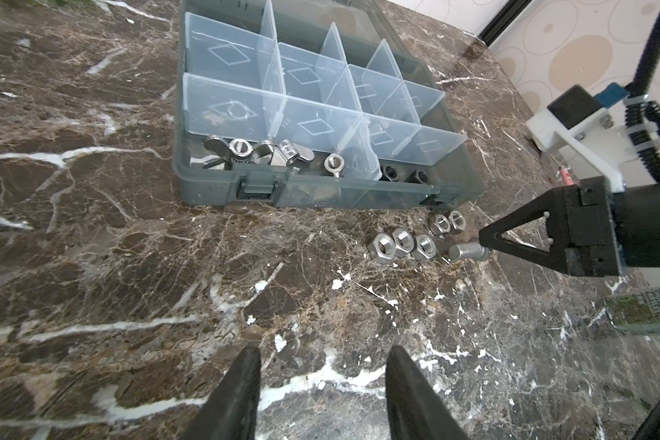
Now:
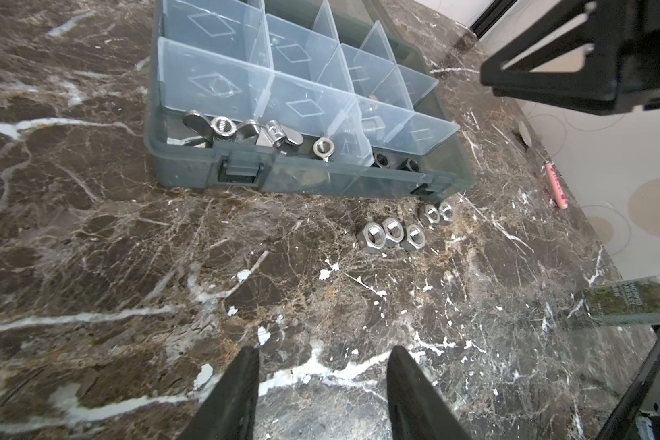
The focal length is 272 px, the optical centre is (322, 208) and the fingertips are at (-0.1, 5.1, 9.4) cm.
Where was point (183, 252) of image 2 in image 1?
[206, 265]
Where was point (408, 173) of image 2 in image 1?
[417, 185]
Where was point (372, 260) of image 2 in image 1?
[383, 270]
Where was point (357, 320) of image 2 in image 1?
[369, 329]
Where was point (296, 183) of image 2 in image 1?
[308, 198]
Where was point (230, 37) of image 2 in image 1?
[246, 64]
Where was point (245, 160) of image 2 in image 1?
[261, 180]
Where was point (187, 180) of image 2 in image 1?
[209, 198]
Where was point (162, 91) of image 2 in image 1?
[186, 118]
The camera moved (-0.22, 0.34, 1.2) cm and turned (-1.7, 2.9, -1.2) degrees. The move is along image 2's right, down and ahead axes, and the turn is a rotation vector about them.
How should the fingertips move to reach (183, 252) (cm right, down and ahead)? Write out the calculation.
Match in image 1: (206, 265)
Lens distortion: small
With the camera's turn undone = (206, 265) rotated by (1.7, -2.9, 1.2) degrees = (189, 255)
Shift in x = 189 - 183 = 6 px, too small to triangulate
Depth: about 17.7 cm
Right of the camera: about -9.0 cm
Down from the camera: about 2.7 cm
Offset = (right, down, depth) - fingertips = (-9.0, 2.7, 17.7) - (-0.1, 5.1, 9.4) = (-8.9, -2.4, 8.3) cm
Is that point where the fingertips would close? no
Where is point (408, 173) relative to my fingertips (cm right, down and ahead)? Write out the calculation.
Match in image 1: (417, 185)
Lens distortion: small
With the camera's turn undone = (417, 185) rotated by (1.7, -2.9, 1.2) degrees = (403, 179)
Shift in y = 179 - 173 = 6 px, too small to triangulate
Depth: about 24.0 cm
Right of the camera: about 7.6 cm
Down from the camera: about -2.8 cm
Offset = (right, down, depth) - fingertips = (7.6, -2.8, 24.0) - (-0.1, 5.1, 9.4) = (7.7, -7.9, 14.6) cm
Is that point where the fingertips would close? no
